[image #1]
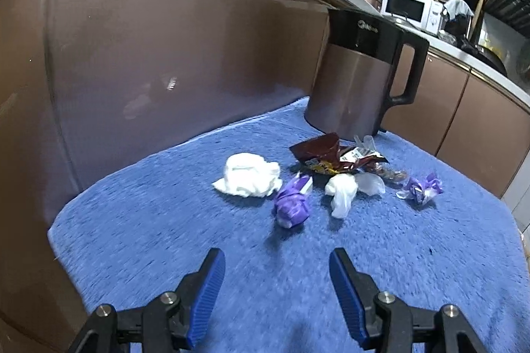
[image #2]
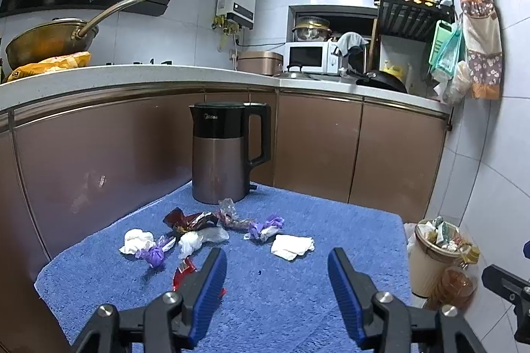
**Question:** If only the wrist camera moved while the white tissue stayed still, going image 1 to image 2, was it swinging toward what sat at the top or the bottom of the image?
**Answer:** The top

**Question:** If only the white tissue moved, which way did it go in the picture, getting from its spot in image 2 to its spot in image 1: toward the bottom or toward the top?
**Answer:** Toward the top

